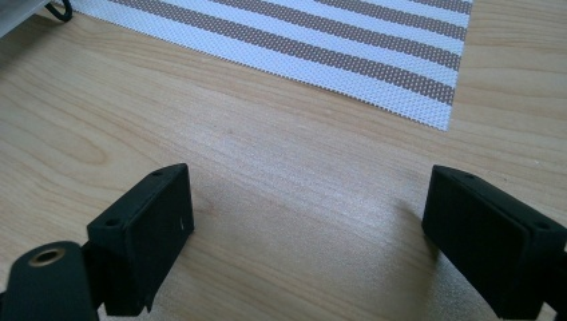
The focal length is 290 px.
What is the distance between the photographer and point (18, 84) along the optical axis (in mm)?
133

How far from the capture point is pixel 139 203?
0.063m

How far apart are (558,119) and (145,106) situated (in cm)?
17.9

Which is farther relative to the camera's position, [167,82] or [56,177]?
[167,82]

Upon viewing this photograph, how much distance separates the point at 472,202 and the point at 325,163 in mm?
53

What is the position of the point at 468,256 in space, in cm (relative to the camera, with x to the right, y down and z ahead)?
(4.6, 2.4, 7.2)

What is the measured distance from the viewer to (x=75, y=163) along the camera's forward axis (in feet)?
0.372

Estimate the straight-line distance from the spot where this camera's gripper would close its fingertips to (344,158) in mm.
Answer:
17

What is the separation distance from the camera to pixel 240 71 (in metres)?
0.137

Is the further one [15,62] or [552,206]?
[15,62]

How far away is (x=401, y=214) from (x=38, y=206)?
0.132 meters

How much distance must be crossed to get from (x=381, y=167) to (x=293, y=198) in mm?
37

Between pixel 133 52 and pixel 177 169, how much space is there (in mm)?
95

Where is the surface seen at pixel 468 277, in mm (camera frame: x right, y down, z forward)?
(47, 29, 72)

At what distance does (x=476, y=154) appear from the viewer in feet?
0.380

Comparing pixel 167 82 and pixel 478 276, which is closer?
pixel 478 276

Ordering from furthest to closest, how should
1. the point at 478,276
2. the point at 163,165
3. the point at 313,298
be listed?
1. the point at 163,165
2. the point at 313,298
3. the point at 478,276

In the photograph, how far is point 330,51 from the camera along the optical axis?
143mm

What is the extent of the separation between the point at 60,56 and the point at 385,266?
17.3 cm

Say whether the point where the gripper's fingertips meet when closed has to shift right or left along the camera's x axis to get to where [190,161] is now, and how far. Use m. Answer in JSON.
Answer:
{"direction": "left", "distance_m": 0.045}

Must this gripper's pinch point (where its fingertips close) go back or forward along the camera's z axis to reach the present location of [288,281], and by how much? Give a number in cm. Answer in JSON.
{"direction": "back", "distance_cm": 1.9}

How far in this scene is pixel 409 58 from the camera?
0.461 ft

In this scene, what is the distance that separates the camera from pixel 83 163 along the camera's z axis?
0.372 ft

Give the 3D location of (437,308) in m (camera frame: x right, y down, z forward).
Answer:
(0.048, 0.046, 0.090)

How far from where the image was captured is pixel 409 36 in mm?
148

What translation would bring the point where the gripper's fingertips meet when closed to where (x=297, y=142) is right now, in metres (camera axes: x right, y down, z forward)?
(-0.003, -0.014, 0.006)

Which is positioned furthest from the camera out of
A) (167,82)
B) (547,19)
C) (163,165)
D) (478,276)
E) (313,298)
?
(547,19)
